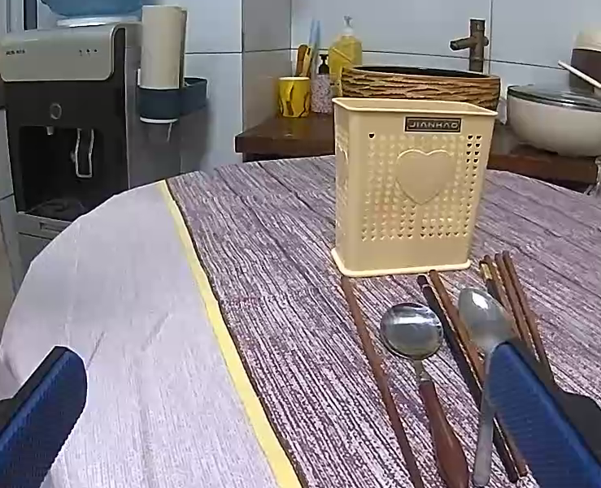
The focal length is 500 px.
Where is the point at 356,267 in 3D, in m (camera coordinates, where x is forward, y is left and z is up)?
(0.454, -0.051, -0.022)

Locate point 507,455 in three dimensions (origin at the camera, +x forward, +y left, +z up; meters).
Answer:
(0.246, -0.116, -0.121)

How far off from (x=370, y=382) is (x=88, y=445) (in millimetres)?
177

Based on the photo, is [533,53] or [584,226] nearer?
[584,226]

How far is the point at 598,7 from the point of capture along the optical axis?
1134 millimetres

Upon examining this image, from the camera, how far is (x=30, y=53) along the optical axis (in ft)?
2.797

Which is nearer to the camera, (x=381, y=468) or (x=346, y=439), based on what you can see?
(x=381, y=468)

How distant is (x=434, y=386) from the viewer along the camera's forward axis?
30.3cm

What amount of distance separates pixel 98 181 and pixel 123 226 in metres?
0.479

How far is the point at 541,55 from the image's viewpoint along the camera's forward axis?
1.236m

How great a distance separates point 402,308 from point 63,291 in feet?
0.927

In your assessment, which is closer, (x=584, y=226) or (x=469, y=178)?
(x=469, y=178)

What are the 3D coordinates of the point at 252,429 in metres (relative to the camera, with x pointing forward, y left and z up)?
(0.271, 0.027, -0.107)

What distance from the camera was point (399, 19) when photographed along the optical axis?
4.251 feet

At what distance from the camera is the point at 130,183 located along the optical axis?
0.969m

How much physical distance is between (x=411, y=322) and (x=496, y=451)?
11.6 centimetres

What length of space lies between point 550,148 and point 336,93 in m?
0.579

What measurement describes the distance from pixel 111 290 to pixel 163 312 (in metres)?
0.062

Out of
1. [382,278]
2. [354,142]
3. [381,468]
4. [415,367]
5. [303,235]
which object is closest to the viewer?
[381,468]

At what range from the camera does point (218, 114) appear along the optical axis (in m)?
1.121

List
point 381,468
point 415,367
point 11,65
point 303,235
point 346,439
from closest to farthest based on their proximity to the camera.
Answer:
1. point 381,468
2. point 346,439
3. point 415,367
4. point 303,235
5. point 11,65

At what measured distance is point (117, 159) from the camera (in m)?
0.929

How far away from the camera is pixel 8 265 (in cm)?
103.3
